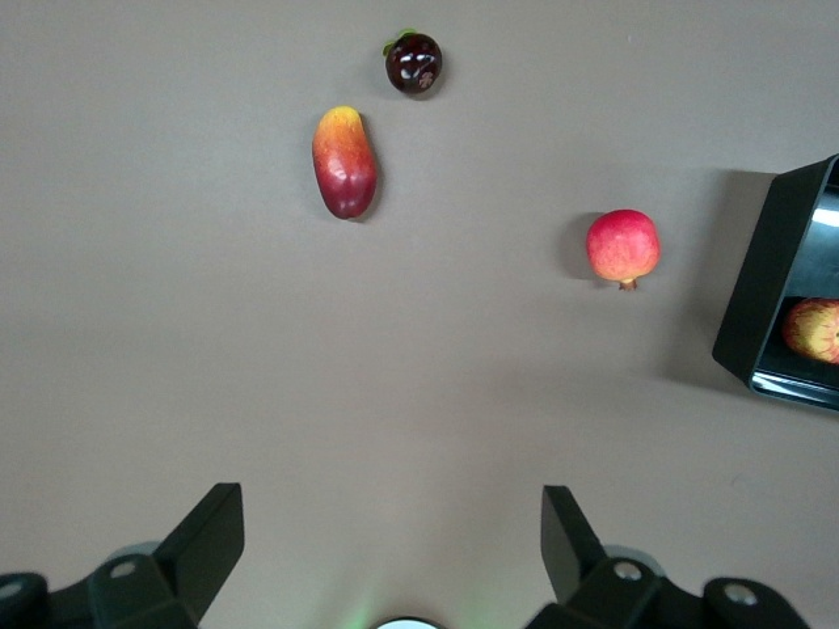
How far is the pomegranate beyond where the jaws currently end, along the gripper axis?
14.6 inches
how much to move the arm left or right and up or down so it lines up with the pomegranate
8.5 inches right and 4.2 inches up
